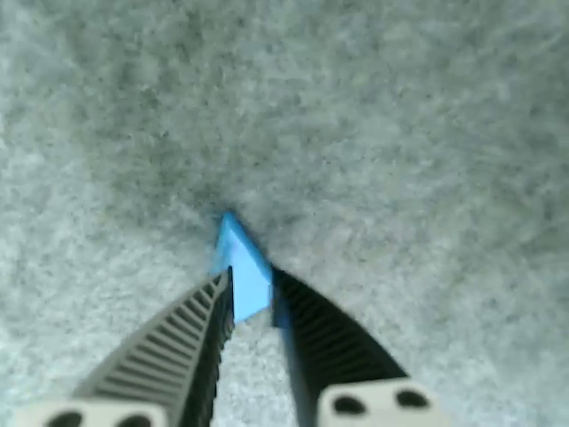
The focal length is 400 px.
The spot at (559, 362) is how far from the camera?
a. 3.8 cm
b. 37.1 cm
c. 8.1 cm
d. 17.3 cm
d
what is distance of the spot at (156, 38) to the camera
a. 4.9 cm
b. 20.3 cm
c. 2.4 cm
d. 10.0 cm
d
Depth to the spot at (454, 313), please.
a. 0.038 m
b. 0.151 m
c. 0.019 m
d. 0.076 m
b
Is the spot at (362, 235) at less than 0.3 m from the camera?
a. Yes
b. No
a
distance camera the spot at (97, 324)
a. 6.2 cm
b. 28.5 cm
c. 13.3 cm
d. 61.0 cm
c
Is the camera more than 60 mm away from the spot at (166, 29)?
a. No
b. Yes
b
